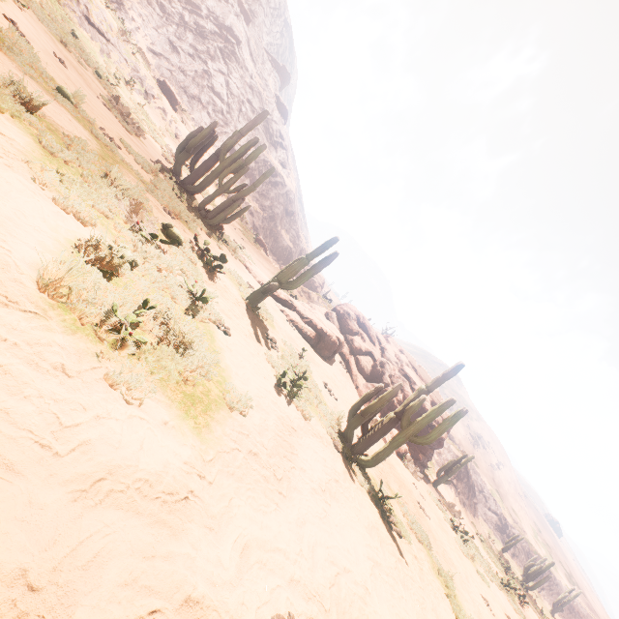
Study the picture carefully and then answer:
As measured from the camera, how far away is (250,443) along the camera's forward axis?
4191 millimetres

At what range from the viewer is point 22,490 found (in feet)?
5.59

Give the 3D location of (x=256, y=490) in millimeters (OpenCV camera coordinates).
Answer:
(-607, 2087, 3562)

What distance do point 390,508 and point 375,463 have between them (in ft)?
3.19

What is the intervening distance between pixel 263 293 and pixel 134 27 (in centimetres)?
3897

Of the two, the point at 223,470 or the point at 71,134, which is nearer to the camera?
the point at 223,470

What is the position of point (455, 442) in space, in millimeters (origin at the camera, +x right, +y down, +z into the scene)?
(27352, 24989, 58156)

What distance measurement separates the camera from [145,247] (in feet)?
18.3

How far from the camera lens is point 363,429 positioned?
8.84 m

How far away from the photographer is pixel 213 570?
2.38 metres

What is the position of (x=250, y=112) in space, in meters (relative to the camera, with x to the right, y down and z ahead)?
(-8.87, -29.35, 46.16)

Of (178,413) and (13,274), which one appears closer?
(13,274)

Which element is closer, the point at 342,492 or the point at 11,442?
the point at 11,442

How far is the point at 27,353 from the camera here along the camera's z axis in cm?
228

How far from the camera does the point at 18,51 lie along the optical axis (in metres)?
6.63

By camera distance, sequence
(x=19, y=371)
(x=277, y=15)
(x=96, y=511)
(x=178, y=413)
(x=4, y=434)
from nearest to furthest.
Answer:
(x=4, y=434) < (x=96, y=511) < (x=19, y=371) < (x=178, y=413) < (x=277, y=15)

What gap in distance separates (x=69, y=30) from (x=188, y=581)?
80.0 ft

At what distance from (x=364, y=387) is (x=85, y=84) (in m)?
18.9

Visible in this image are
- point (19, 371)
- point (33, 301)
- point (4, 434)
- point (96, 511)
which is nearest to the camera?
point (4, 434)

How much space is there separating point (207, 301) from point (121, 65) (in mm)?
24488

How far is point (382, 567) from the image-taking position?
511 cm

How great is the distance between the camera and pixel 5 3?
8.38 metres

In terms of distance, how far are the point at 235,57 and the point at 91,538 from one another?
5816 cm
